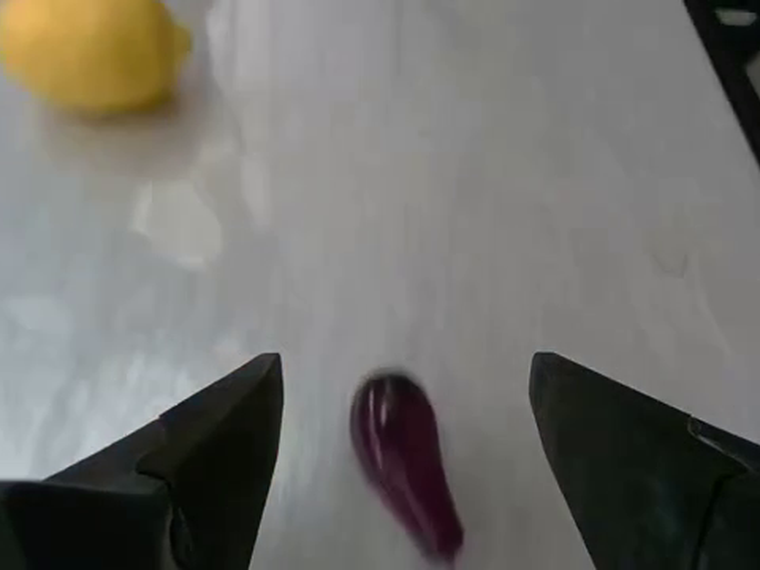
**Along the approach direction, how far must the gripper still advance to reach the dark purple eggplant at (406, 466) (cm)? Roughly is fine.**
2cm

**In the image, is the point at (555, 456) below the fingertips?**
Yes

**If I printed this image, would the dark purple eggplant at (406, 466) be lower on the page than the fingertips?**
Yes

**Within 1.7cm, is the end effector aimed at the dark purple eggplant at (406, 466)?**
No

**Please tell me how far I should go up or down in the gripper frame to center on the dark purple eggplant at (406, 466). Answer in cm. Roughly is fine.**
Down by 4cm

